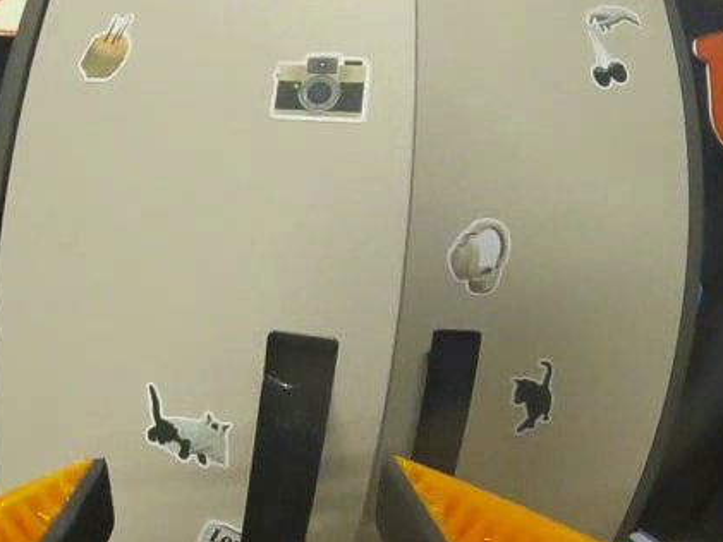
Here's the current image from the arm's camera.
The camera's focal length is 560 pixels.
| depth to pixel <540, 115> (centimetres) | 32.0 |
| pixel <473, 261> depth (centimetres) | 30.9 |
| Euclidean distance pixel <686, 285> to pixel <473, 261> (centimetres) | 17.5 |
